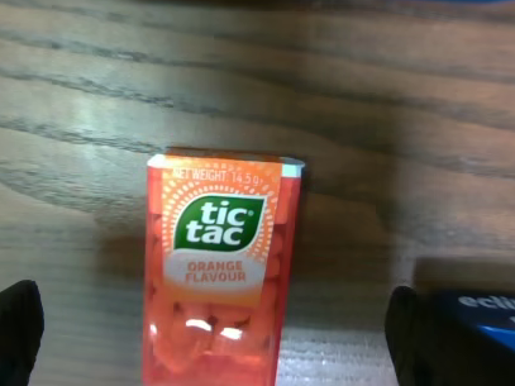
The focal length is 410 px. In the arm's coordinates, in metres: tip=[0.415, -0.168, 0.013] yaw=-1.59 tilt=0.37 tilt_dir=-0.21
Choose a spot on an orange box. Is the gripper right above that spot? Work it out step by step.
Orange box: pixel (224, 234)
Spot straight below the gripper: (205, 301)
Offset right in the image ≈ 0.004 m
Offset up in the image ≈ 0.017 m
Image right, in the arm's axes = (cos(yaw), sin(yaw)) = (cos(-1.59), sin(-1.59)) = (-0.019, -1.000)
Image up, in the arm's axes = (-sin(yaw), cos(yaw)) = (1.000, -0.019)
Move = offset right × image right + offset up × image up = 0.004 × (-0.019, -1.000) + 0.017 × (1.000, -0.019) = (0.017, -0.004) m
Target = tip + move = (0.415, -0.168) + (0.017, -0.004) = (0.432, -0.172) m
Distance to move = √(0.017² + (-0.004)²) = 0.017 m
Lined up (within 0.02 m)? 0.017 < 0.02, so yes
